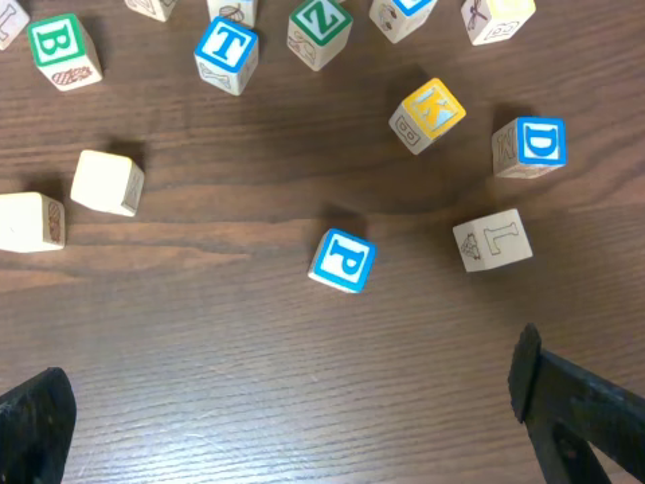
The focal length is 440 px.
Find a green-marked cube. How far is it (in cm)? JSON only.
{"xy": [61, 41], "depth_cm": 26.0}
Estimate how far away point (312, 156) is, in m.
0.291
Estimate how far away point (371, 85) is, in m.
0.300
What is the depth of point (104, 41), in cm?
29.4
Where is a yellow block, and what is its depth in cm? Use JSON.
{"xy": [437, 112], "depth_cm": 26.7}
